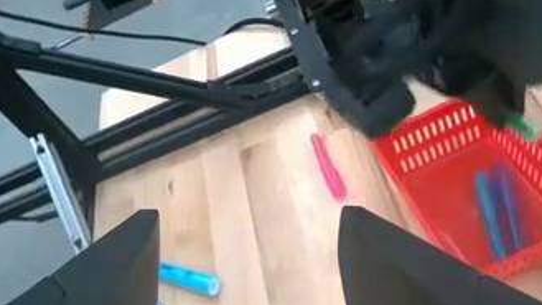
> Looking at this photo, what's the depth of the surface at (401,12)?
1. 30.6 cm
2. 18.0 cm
1. 30.6 cm
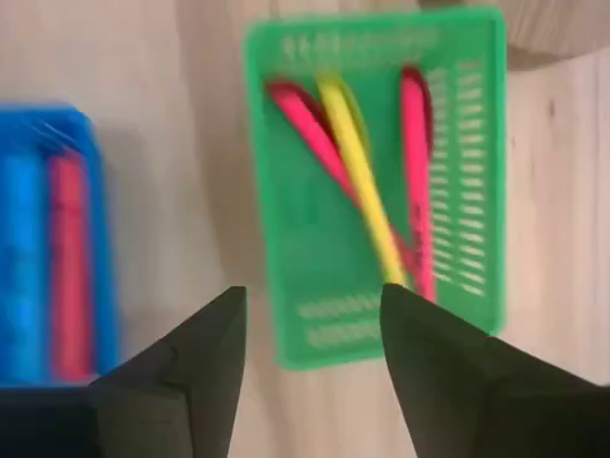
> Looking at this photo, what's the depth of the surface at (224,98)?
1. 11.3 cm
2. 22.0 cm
2. 22.0 cm
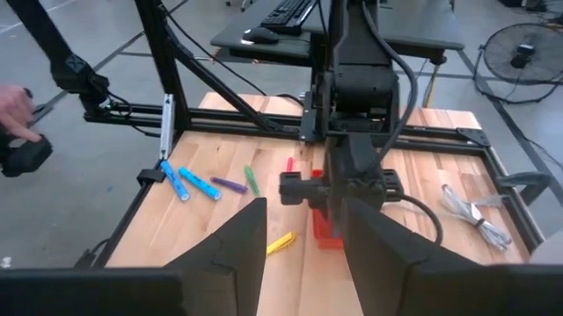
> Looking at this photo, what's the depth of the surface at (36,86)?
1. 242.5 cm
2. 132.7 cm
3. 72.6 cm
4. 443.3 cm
1. 242.5 cm
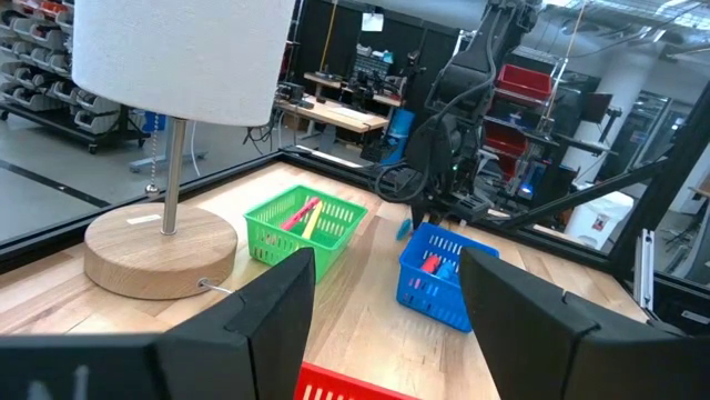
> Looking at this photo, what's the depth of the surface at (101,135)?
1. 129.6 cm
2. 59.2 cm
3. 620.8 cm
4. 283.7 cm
4. 283.7 cm
